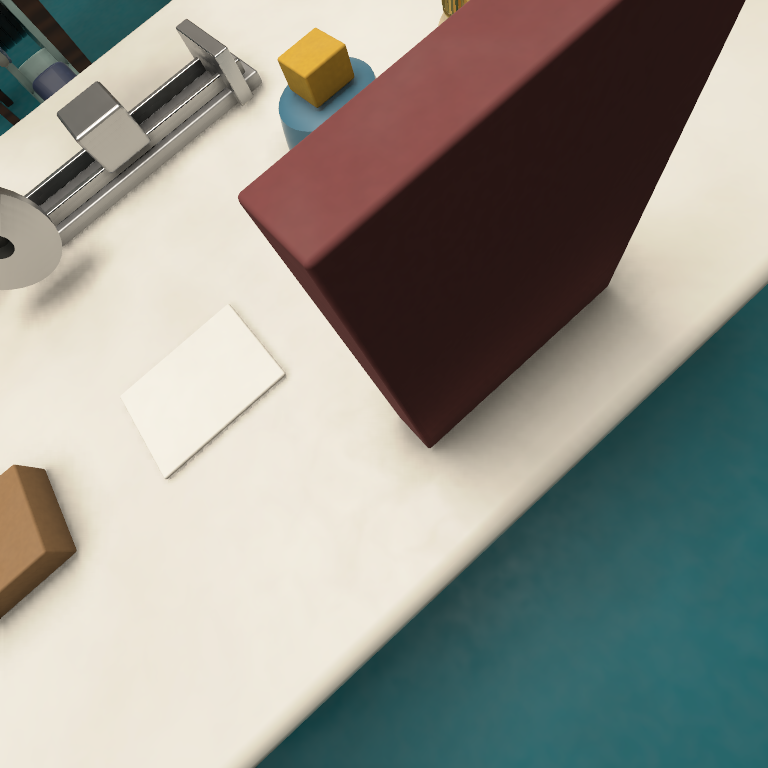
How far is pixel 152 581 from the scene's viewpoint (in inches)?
12.19

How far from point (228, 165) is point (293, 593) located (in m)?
0.434

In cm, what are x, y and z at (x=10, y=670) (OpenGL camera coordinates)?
(-28.4, -21.8, -31.2)

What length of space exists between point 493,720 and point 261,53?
3.909 ft

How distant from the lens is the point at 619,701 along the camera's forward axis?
0.791m

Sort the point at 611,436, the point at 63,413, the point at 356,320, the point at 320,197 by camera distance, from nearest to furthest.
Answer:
the point at 320,197 < the point at 356,320 < the point at 63,413 < the point at 611,436

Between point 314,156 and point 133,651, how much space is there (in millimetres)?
354

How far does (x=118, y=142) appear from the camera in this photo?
441 mm

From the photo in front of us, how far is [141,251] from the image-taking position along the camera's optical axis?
437 mm

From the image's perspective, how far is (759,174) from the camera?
0.307m

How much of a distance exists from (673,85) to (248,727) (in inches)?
15.58

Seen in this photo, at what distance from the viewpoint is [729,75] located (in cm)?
34.2

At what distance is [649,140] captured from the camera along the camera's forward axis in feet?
0.557

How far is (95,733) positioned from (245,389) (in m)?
0.257

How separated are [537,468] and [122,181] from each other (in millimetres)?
525

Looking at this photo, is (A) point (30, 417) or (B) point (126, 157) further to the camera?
(B) point (126, 157)

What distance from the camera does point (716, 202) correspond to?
1.009 feet

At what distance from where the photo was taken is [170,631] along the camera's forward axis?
294mm

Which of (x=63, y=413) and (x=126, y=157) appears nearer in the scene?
(x=63, y=413)

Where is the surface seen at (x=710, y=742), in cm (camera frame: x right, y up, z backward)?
(59.1, -64.8, -74.3)

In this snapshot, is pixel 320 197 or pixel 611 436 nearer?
pixel 320 197

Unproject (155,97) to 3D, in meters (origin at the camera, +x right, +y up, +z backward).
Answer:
(-0.268, 0.336, -0.482)

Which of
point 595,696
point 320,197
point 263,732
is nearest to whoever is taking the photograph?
point 320,197
